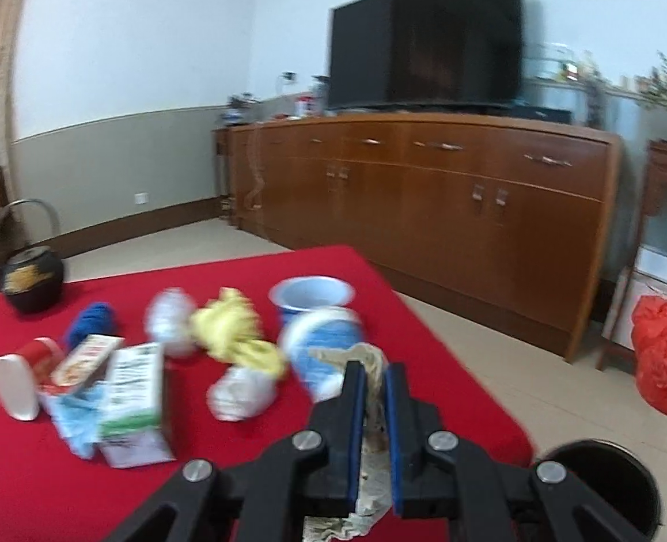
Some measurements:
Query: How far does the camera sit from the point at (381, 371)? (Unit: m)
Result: About 0.116 m.
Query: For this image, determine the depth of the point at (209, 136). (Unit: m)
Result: Roughly 2.718 m from the viewpoint.
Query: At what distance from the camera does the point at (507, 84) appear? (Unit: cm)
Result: That's 116.5 cm.
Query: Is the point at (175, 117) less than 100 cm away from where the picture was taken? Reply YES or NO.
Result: NO
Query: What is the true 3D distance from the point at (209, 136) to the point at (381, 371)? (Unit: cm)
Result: Somewhere around 305.2 cm.
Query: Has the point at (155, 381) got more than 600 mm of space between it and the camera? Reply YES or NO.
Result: NO
